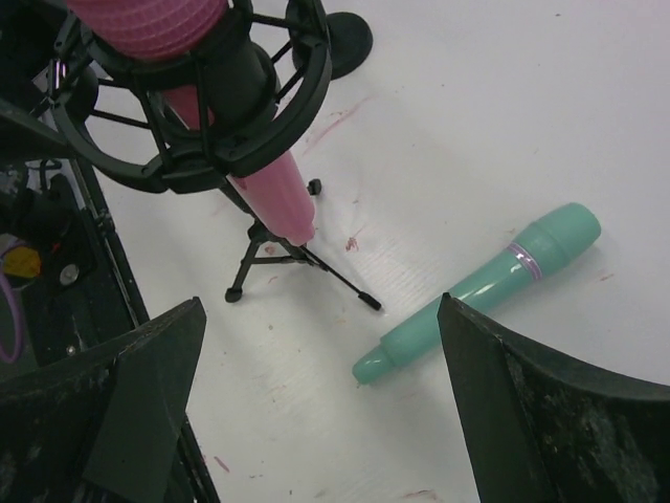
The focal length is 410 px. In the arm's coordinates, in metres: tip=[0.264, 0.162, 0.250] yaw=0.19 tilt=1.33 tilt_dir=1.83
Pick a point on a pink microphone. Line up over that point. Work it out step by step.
Pink microphone: pixel (150, 30)
Where the gripper would land: (406, 389)
Gap right in the image ≈ -0.021 m
Gap up in the image ≈ 0.053 m
Image right, in the arm's axes = (cos(yaw), sin(yaw)) = (cos(0.19), sin(0.19)) = (0.982, 0.189)
Image up, in the arm's axes = (-sin(yaw), cos(yaw)) = (-0.189, 0.982)
Move = gap right × image right + gap up × image up = -0.021 × (0.982, 0.189) + 0.053 × (-0.189, 0.982) = (-0.031, 0.048) m
Target = tip + move = (0.264, 0.162) + (-0.031, 0.048) = (0.233, 0.210) m
Distance to move = √((-0.031)² + 0.048²) = 0.057 m
Lined up before the move (within 0.02 m)? 0.057 ≥ 0.02, so no
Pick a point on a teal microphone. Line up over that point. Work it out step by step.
Teal microphone: pixel (555, 240)
Where the gripper would land: (406, 389)
Gap right in the image ≈ 0.133 m
Gap up in the image ≈ 0.101 m
Image right, in the arm's axes = (cos(yaw), sin(yaw)) = (cos(0.19), sin(0.19)) = (0.982, 0.189)
Image up, in the arm's axes = (-sin(yaw), cos(yaw)) = (-0.189, 0.982)
Move = gap right × image right + gap up × image up = 0.133 × (0.982, 0.189) + 0.101 × (-0.189, 0.982) = (0.112, 0.124) m
Target = tip + move = (0.264, 0.162) + (0.112, 0.124) = (0.376, 0.286) m
Distance to move = √(0.112² + 0.124²) = 0.167 m
Lined up before the move (within 0.02 m)? 0.167 ≥ 0.02, so no
